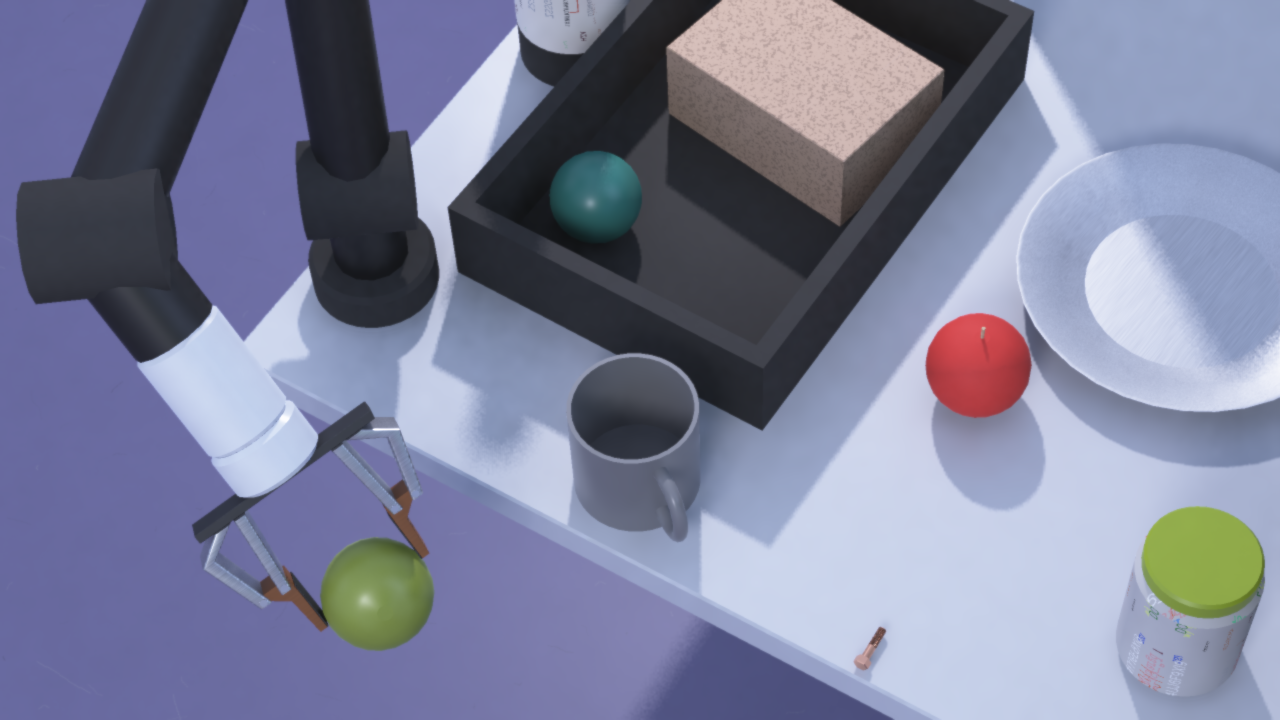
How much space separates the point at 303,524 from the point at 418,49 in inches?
26.22

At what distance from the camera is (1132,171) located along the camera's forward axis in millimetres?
1736

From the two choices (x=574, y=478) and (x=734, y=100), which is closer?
(x=574, y=478)

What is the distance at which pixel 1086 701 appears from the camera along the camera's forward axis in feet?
4.96

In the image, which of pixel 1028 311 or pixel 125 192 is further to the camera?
pixel 1028 311

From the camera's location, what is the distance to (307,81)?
1.56 meters

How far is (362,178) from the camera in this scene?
160.2cm

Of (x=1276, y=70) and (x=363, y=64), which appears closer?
(x=363, y=64)

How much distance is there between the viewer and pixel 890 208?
166.3 centimetres

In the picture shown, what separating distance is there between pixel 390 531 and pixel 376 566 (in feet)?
3.49

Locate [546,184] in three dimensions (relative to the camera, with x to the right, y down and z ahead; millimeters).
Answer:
(-69, -130, 1757)

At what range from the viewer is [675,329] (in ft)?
5.27

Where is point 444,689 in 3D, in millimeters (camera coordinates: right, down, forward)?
(-193, 325, 2347)

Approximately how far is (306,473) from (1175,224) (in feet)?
3.58

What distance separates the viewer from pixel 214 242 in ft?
8.80

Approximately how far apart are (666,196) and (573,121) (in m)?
0.09

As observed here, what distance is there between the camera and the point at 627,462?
152.6cm
